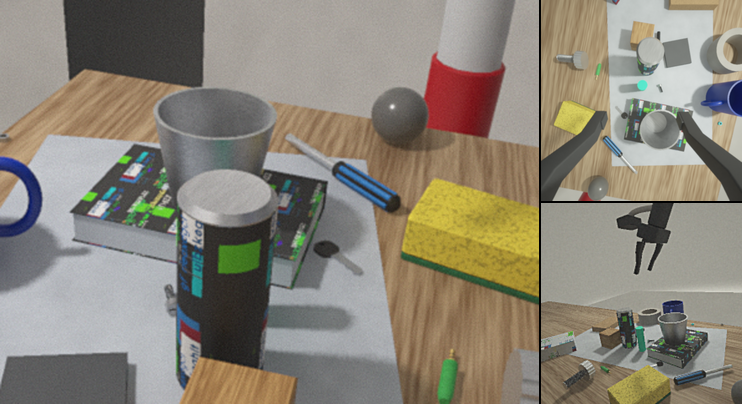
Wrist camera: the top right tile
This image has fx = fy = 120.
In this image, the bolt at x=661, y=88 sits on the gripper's right.
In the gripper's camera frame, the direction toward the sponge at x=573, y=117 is down.
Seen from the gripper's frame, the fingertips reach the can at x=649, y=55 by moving one inch right, one inch up and six inches forward.
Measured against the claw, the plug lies left.
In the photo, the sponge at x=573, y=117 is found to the left of the gripper.
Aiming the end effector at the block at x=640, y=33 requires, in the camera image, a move up.
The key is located ten inches from the end effector's fingertips.
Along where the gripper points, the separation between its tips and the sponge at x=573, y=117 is seven inches.
